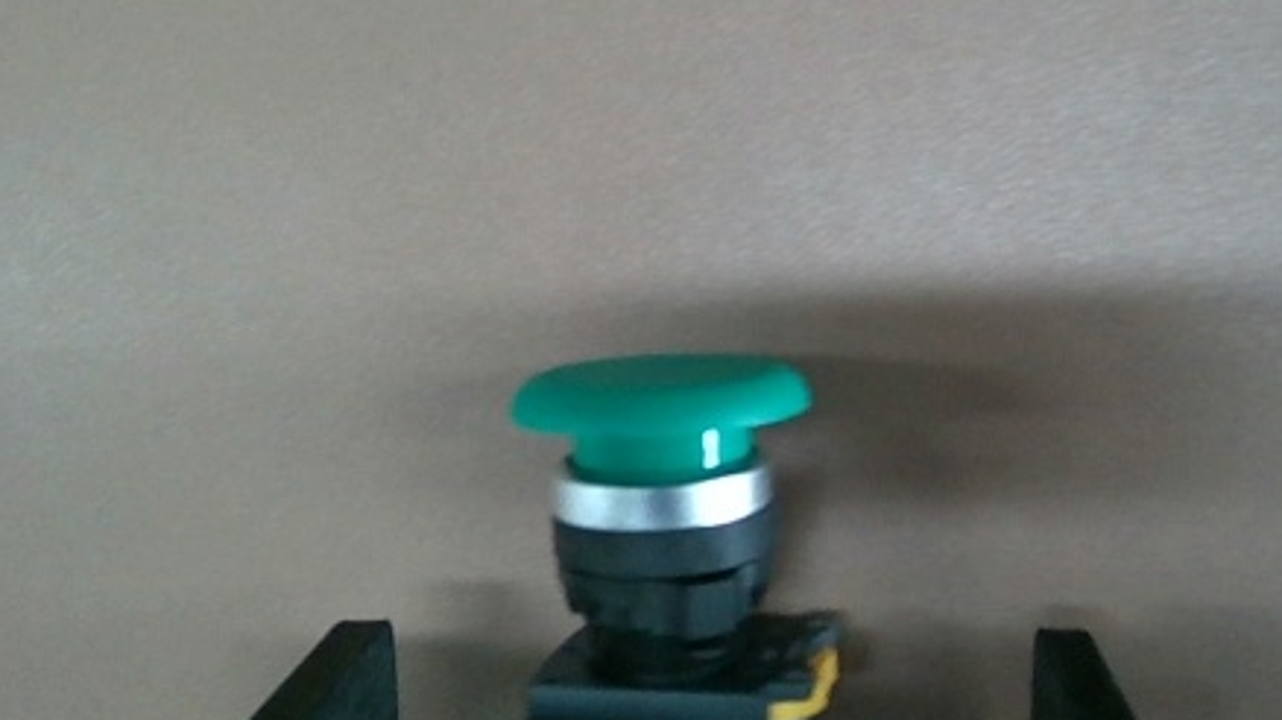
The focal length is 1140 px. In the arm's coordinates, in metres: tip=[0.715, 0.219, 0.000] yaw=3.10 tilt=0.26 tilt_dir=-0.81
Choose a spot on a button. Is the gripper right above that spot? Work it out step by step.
Button: pixel (668, 551)
Where the gripper would land: (726, 662)
Gap right in the image ≈ -0.001 m
Gap up in the image ≈ 0.020 m
Image right, in the arm's axes = (cos(yaw), sin(yaw)) = (cos(3.10), sin(3.10)) = (-0.999, 0.042)
Image up, in the arm's axes = (-sin(yaw), cos(yaw)) = (-0.042, -0.999)
Move = gap right × image right + gap up × image up = -0.001 × (-0.999, 0.042) + 0.020 × (-0.042, -0.999) = (0.000, -0.020) m
New position = tip + move = (0.715, 0.219) + (0.000, -0.020) = (0.715, 0.199) m
Distance to move = √(0.000² + (-0.020)²) = 0.02000 m
Lined up (within 0.02 m)? 0.02000 ≥ 0.02, so no
